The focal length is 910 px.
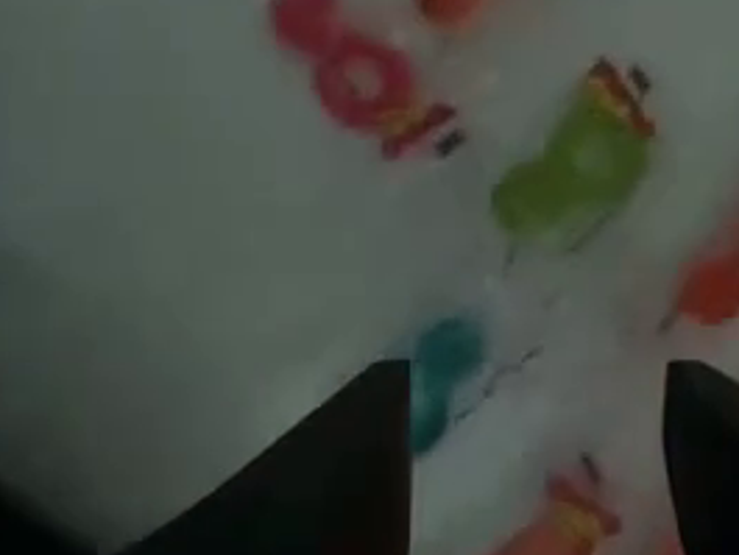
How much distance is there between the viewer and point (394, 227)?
0.24 metres

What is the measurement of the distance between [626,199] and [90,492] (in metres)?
0.17

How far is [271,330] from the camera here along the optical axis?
246mm

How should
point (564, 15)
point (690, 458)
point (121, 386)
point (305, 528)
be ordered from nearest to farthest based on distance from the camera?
point (305, 528) < point (690, 458) < point (564, 15) < point (121, 386)

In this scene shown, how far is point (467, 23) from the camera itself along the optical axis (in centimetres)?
23.2

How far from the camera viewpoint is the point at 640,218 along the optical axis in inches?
9.22

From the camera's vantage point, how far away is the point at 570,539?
0.804 feet

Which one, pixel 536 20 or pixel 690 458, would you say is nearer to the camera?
pixel 690 458

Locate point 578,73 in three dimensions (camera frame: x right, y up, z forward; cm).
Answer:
(5.5, 5.4, 23.2)

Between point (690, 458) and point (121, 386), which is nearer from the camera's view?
point (690, 458)

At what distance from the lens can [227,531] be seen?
66 millimetres

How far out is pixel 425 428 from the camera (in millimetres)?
245

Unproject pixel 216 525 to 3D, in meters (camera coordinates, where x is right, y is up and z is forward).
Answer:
(-0.011, -0.018, 0.068)

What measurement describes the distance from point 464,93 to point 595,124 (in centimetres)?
3.5

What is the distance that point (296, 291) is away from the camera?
0.24m

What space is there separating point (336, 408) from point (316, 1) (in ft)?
0.56

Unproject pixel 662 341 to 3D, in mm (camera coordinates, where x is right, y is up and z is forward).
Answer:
(79, -17, 237)

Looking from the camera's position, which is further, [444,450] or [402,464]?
[444,450]

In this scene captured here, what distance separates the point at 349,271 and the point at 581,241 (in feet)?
0.20

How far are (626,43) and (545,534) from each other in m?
0.13

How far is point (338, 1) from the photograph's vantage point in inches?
9.24

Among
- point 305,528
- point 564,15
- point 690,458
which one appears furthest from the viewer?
point 564,15

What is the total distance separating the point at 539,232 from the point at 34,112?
136 mm
